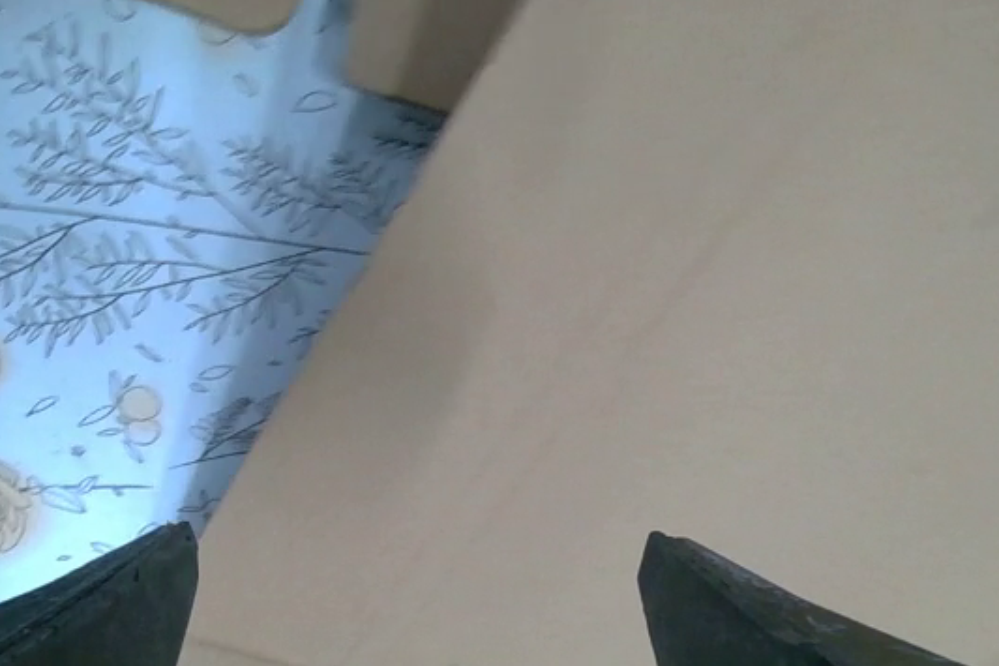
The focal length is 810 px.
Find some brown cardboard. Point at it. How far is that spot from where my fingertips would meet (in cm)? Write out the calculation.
Where the fingertips would meet: at (415, 555), depth ≈ 14.9 cm
Brown cardboard: at (426, 36), depth ≈ 19.4 cm
Forward = object depth - fingertip depth = 19.4 - 14.9 = 4.5 cm
Right of the fingertips ≈ 0.2 cm
Down from the fingertips ≈ -12.0 cm
Straight-line distance = √(forward² + right² + down²) = √(4.5² + 0.2² + (-12.0)²) = 12.8 cm
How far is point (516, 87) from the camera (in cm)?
20.6
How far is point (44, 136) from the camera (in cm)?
19.2
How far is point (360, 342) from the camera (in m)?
0.23
